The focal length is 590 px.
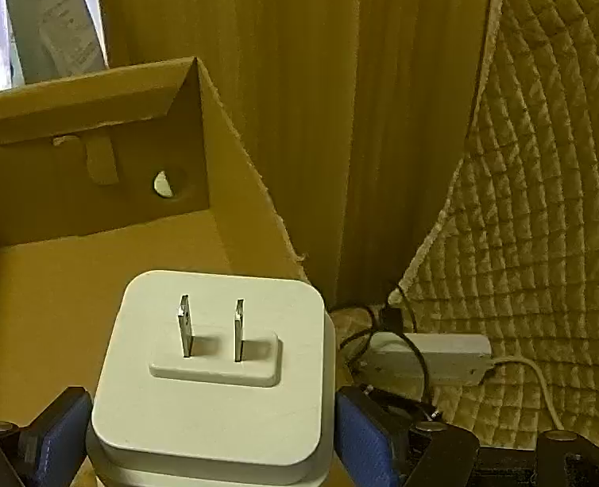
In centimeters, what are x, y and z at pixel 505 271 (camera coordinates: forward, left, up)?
(69.4, -25.2, -3.2)

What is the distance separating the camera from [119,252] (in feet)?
1.377

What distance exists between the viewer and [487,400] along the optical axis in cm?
71.2

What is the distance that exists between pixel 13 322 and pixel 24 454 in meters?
0.306

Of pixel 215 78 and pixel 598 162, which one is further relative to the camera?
pixel 215 78

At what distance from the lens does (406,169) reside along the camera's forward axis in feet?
2.840

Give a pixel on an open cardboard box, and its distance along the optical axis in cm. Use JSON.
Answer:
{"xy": [25, 152], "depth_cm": 37.8}

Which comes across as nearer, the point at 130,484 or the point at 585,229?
the point at 130,484

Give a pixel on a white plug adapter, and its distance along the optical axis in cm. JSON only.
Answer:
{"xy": [215, 391], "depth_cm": 12.2}

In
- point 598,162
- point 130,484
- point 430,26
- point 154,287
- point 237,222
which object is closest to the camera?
point 130,484

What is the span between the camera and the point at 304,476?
0.374 ft

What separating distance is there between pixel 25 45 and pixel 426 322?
0.635 metres

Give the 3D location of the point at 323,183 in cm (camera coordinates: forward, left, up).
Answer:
(82.1, -3.4, 8.2)

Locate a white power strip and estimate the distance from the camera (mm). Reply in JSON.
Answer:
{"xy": [456, 358], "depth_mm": 704}

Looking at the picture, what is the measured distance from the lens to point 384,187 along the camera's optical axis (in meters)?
0.868

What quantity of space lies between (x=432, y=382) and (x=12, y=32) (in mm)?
605

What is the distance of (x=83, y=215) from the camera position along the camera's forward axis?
1.387ft

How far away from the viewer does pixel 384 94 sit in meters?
0.770

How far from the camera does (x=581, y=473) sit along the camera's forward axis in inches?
3.18

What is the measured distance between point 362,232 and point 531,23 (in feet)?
1.382
